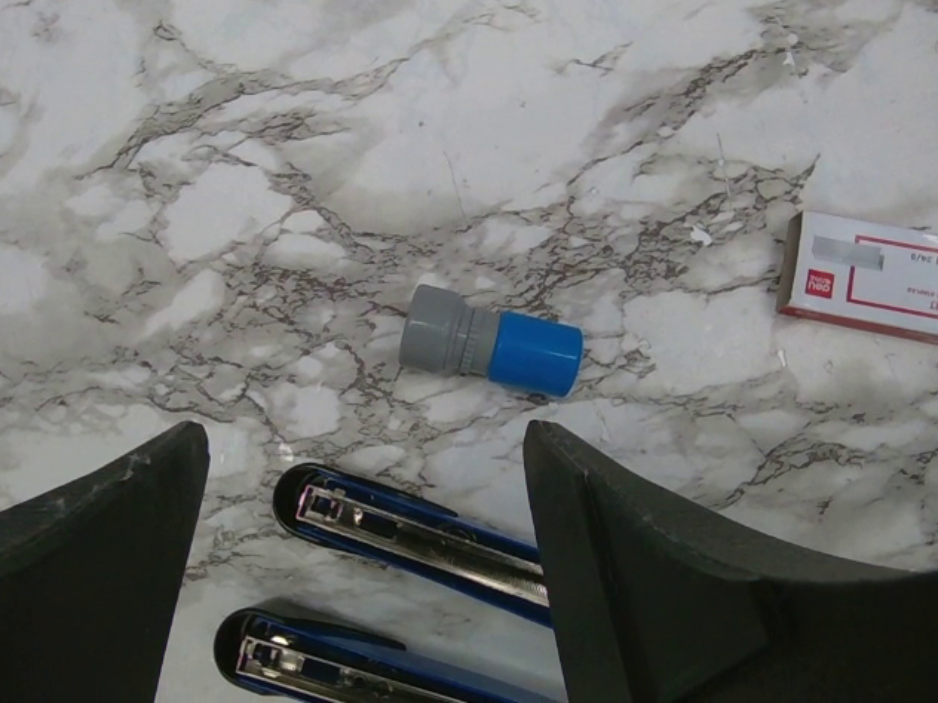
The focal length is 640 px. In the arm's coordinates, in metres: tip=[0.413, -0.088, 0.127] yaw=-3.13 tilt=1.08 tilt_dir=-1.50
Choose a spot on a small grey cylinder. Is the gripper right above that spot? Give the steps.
Small grey cylinder: at (451, 328)
Going straight down, the gripper lands at: (407, 458)
Error right in the picture: about 0.020 m
Error up in the picture: about 0.045 m
Picture right, in the arm's axes = (cos(yaw), sin(yaw)) = (cos(-3.13), sin(-3.13)) = (-1.000, -0.012)
Picture up, in the arm's axes = (-sin(yaw), cos(yaw)) = (0.012, -1.000)
Move = error right * picture right + error up * picture up = 0.020 * (-1.000, -0.012) + 0.045 * (0.012, -1.000) = (-0.019, -0.045) m
New position = tip + move = (0.413, -0.088) + (-0.019, -0.045) = (0.394, -0.133) m
Length of the move = sqrt((-0.019)^2 + (-0.045)^2) = 0.049 m
Lined up (within 0.02 m)? 0.049 >= 0.02, so no
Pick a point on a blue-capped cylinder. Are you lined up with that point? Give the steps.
Blue-capped cylinder: at (517, 347)
Going straight down, the gripper lands at: (407, 458)
Error right in the picture: about 0.042 m
Error up in the picture: about 0.038 m
Picture right, in the arm's axes = (cos(yaw), sin(yaw)) = (cos(-3.13), sin(-3.13)) = (-1.000, -0.012)
Picture up, in the arm's axes = (-sin(yaw), cos(yaw)) = (0.012, -1.000)
Move = error right * picture right + error up * picture up = 0.042 * (-1.000, -0.012) + 0.038 * (0.012, -1.000) = (-0.042, -0.039) m
New position = tip + move = (0.413, -0.088) + (-0.042, -0.039) = (0.371, -0.127) m
Length of the move = sqrt((-0.042)^2 + (-0.039)^2) = 0.057 m
Lined up (within 0.02 m)? 0.057 >= 0.02, so no
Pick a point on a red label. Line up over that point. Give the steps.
Red label: at (820, 286)
Going straight down, the gripper lands at: (407, 458)
Error right in the picture: about 0.158 m
Error up in the picture: about 0.061 m
Picture right, in the arm's axes = (cos(yaw), sin(yaw)) = (cos(-3.13), sin(-3.13)) = (-1.000, -0.012)
Picture up, in the arm's axes = (-sin(yaw), cos(yaw)) = (0.012, -1.000)
Move = error right * picture right + error up * picture up = 0.158 * (-1.000, -0.012) + 0.061 * (0.012, -1.000) = (-0.157, -0.063) m
New position = tip + move = (0.413, -0.088) + (-0.157, -0.063) = (0.256, -0.151) m
Length of the move = sqrt((-0.157)^2 + (-0.063)^2) = 0.169 m
Lined up before moving (within 0.02 m)? 0.169 >= 0.02, so no
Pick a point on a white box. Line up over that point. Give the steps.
White box: at (880, 279)
Going straight down, the gripper lands at: (407, 458)
Error right in the picture: about 0.180 m
Error up in the picture: about 0.063 m
Picture right, in the arm's axes = (cos(yaw), sin(yaw)) = (cos(-3.13), sin(-3.13)) = (-1.000, -0.012)
Picture up, in the arm's axes = (-sin(yaw), cos(yaw)) = (0.012, -1.000)
Move = error right * picture right + error up * picture up = 0.180 * (-1.000, -0.012) + 0.063 * (0.012, -1.000) = (-0.179, -0.065) m
New position = tip + move = (0.413, -0.088) + (-0.179, -0.065) = (0.234, -0.153) m
Length of the move = sqrt((-0.179)^2 + (-0.065)^2) = 0.190 m
Lined up before moving (within 0.02 m)? 0.190 >= 0.02, so no
